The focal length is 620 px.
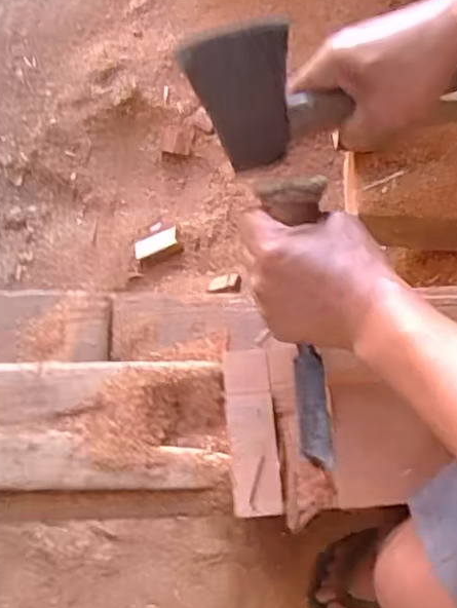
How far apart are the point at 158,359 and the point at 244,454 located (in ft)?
0.415

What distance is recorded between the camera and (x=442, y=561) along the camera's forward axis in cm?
42.1

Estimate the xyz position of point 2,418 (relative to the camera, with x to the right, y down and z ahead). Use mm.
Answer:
(-195, 99, 546)

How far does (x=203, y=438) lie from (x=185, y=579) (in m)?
0.709

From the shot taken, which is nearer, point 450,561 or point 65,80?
point 450,561

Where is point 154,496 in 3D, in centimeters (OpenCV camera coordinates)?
(-6.3, 16.5, 53.8)

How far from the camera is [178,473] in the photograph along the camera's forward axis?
0.527 metres

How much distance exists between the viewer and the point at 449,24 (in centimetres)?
38.7

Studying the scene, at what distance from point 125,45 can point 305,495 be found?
3.510ft

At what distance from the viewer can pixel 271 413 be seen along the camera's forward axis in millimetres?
506

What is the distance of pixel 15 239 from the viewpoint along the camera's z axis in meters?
1.278

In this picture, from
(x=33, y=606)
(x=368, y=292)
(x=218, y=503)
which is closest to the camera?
(x=368, y=292)

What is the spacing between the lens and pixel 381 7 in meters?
1.044

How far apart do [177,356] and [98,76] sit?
909mm

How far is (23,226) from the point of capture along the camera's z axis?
128.0cm

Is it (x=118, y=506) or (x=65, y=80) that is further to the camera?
(x=65, y=80)

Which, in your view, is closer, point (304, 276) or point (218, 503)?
point (304, 276)

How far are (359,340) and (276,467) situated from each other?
0.142 m

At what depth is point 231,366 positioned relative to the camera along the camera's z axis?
519 mm

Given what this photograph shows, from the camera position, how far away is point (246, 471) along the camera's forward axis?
48.5 cm

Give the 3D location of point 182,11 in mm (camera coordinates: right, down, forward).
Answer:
(-93, -589, 1236)

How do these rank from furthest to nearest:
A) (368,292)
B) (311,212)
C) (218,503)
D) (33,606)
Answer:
(33,606) > (218,503) > (311,212) > (368,292)

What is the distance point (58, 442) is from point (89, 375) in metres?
0.061
